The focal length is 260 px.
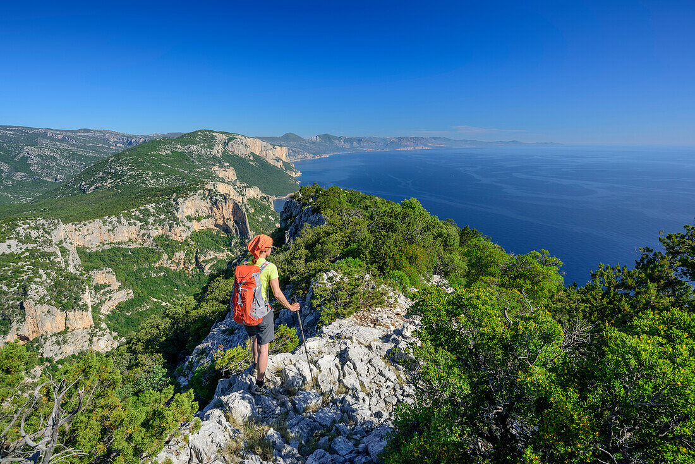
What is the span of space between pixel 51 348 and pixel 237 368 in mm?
73793

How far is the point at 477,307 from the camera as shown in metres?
7.42

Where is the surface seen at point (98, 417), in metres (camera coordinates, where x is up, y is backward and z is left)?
(-4.59, -6.52, 6.17)

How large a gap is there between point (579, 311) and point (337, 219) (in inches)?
967

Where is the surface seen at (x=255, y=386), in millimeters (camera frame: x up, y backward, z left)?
(-5570, -9500, 3314)

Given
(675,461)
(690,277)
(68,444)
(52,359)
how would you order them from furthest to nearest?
(52,359), (690,277), (68,444), (675,461)

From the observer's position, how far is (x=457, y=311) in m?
7.87

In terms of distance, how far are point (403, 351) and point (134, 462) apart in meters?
9.62

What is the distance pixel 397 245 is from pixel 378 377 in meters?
13.2

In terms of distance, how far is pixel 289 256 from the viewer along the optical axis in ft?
94.0

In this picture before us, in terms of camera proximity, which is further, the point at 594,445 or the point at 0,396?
the point at 0,396

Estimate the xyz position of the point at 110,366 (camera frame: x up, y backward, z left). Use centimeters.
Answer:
(-396, -777, 698)

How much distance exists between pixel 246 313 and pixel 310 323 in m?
10.7

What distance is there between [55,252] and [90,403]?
88.2 m

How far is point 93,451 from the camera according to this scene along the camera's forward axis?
5.82 m

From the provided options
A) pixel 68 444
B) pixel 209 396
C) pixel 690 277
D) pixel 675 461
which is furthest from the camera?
pixel 690 277

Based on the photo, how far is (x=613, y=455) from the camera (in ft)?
16.4

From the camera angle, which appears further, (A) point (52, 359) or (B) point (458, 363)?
(A) point (52, 359)

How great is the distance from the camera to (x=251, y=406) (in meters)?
8.95

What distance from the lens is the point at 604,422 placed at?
5465 mm

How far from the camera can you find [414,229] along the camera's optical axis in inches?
1144

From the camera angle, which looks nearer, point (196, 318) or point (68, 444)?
point (68, 444)

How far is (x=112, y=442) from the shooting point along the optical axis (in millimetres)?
6184
